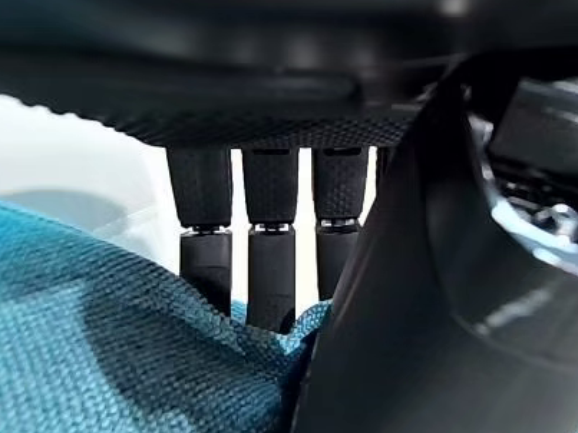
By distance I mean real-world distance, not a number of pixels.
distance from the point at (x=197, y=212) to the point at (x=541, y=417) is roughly 9 cm
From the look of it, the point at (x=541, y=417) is 7 cm from the camera.
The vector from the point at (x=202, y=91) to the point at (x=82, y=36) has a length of 2 cm.
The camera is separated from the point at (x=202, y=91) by 7 cm.
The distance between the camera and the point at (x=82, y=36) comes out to 6 cm.
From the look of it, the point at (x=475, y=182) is 7 cm from the camera.
